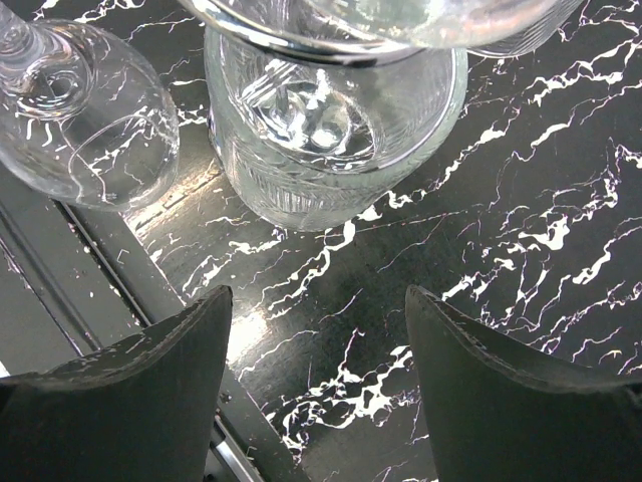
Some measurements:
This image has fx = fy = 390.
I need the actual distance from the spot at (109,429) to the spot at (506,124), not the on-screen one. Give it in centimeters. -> About 45.3 cm
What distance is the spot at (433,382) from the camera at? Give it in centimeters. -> About 11.5 cm
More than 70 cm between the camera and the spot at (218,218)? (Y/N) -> N
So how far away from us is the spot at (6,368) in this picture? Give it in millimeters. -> About 356 mm
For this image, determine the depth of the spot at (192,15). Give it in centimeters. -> About 40.4 cm
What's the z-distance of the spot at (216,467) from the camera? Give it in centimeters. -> About 35.7 cm
